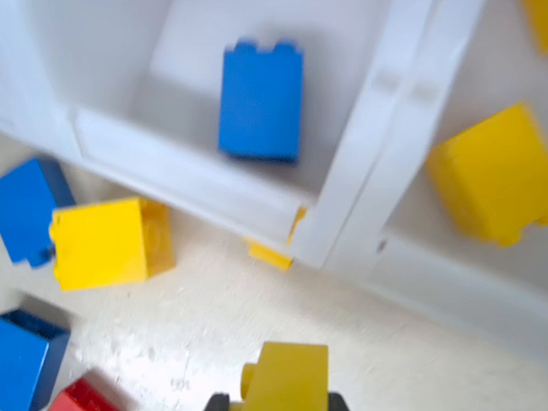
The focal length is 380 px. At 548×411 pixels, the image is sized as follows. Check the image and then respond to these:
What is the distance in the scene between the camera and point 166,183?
5.79 inches

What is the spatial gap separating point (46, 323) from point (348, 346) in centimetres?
15.0

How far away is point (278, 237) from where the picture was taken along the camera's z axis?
145mm

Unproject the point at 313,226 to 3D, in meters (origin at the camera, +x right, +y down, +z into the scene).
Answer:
(0.013, 0.007, 0.129)

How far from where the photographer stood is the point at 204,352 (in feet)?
0.60

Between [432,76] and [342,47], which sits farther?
[342,47]

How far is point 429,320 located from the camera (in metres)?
0.17

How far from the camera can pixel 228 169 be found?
136 millimetres

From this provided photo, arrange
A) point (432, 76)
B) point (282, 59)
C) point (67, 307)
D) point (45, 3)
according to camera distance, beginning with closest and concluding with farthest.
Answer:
point (432, 76) → point (45, 3) → point (282, 59) → point (67, 307)

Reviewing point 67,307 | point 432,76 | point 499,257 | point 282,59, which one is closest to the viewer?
point 432,76

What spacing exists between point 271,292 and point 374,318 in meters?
0.05

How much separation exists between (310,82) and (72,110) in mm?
101

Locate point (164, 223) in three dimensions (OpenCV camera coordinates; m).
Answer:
(-0.051, 0.008, 0.179)

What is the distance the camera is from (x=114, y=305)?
0.620 feet

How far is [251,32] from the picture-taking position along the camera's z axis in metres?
0.18

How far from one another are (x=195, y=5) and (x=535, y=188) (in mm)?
163

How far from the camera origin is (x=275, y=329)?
180mm

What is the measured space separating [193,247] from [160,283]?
0.93 inches

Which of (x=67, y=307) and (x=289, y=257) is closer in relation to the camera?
(x=289, y=257)

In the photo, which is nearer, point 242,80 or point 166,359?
point 242,80

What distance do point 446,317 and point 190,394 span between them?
0.403ft

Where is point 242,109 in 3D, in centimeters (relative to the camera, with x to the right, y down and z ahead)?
(-1.2, -3.5, 14.6)

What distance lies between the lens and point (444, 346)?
171mm
